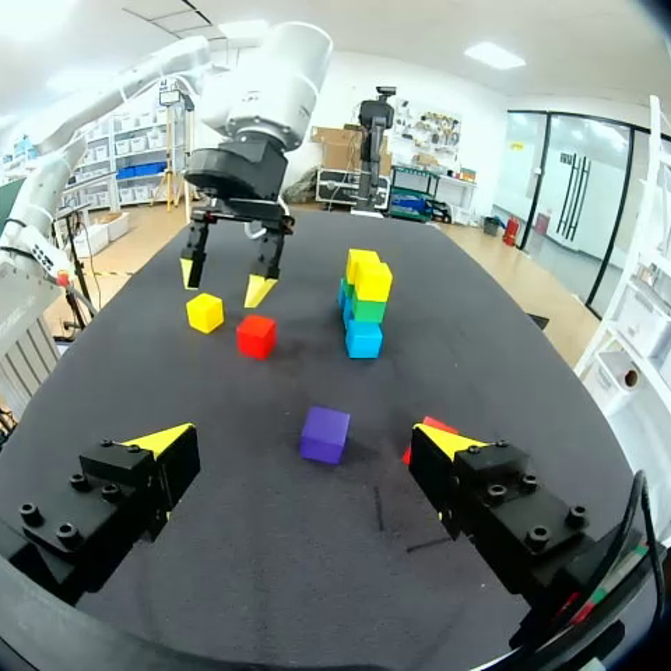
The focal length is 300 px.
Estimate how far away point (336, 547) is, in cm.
14.9
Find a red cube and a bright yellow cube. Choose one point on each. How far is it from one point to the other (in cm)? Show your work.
Red cube: at (257, 329), depth ≈ 28.3 cm
Bright yellow cube: at (357, 255), depth ≈ 30.8 cm
Gap in the image plane ≈ 12.7 cm
Depth gap = 30.8 - 28.3 = 2.5 cm
Straight-line distance = sqrt(gap in the image plane^2 + depth gap^2) = sqrt(12.7^2 + 2.5^2) = 12.9 cm
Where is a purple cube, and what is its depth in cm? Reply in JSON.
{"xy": [323, 439], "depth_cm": 18.9}
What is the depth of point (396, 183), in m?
4.038
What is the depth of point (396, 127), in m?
3.597
